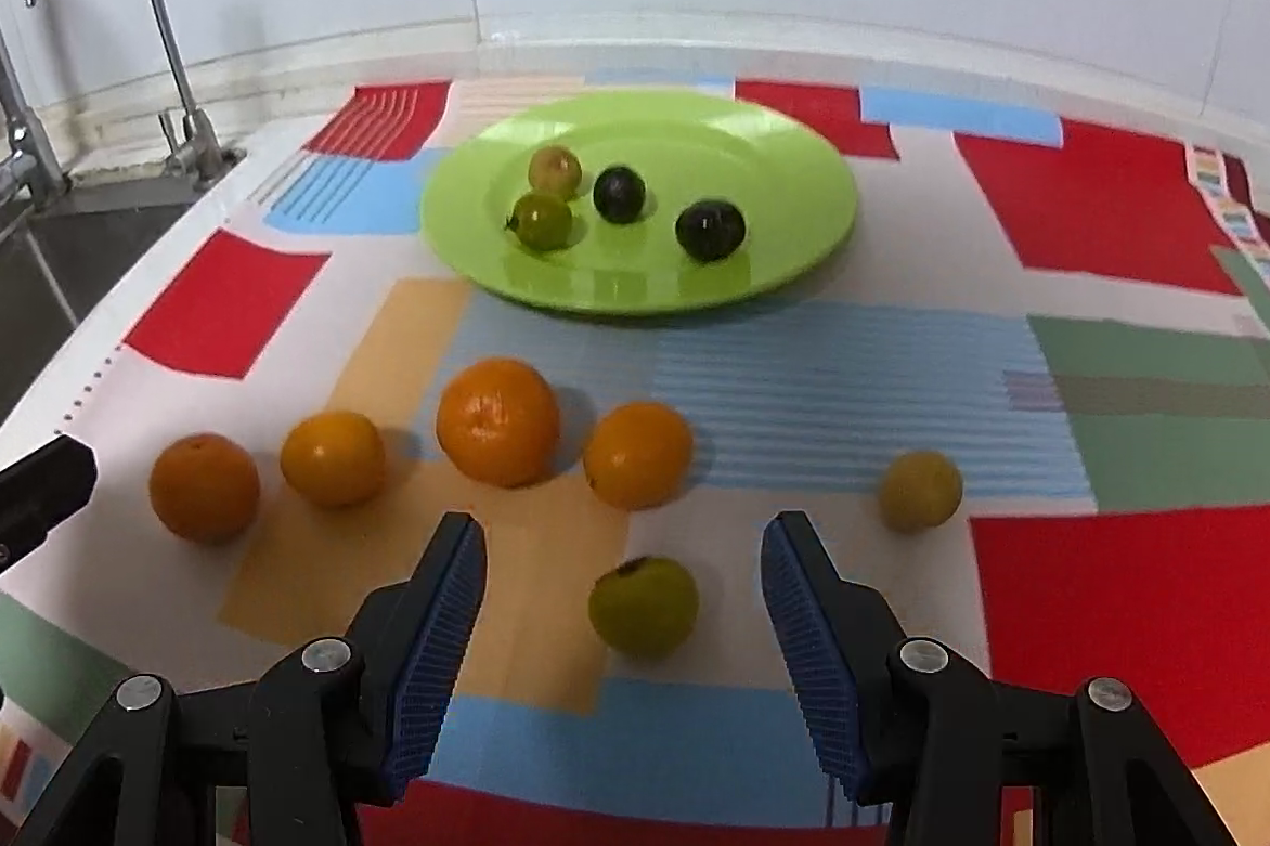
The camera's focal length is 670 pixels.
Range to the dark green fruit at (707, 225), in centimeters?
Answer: I'd estimate 27.6 cm.
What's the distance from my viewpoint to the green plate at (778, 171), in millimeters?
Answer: Approximately 339 mm.
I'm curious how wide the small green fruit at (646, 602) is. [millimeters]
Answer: It's about 28 mm across.
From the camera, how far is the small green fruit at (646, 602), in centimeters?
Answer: About 15.9 cm from the camera.
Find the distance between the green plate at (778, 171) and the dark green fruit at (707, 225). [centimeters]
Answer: About 8.9 cm.
